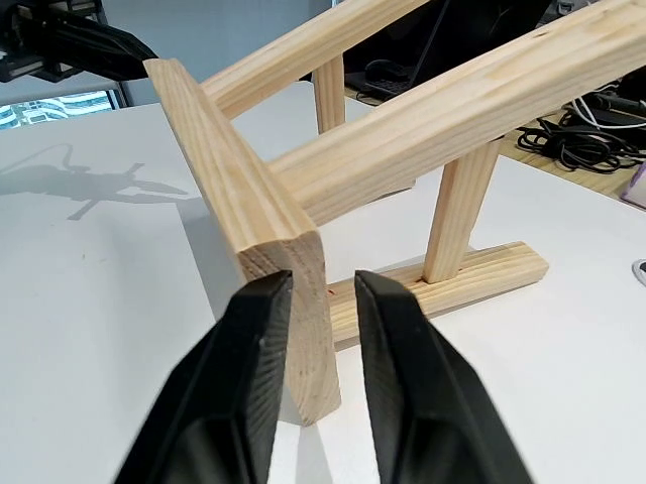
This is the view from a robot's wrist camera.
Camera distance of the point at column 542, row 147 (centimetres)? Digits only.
49.5
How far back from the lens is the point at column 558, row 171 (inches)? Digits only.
17.7
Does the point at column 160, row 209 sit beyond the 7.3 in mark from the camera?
Yep.
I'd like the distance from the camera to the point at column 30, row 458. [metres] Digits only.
0.160
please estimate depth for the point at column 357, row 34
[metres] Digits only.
0.240
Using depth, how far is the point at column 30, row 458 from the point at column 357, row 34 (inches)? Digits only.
13.7
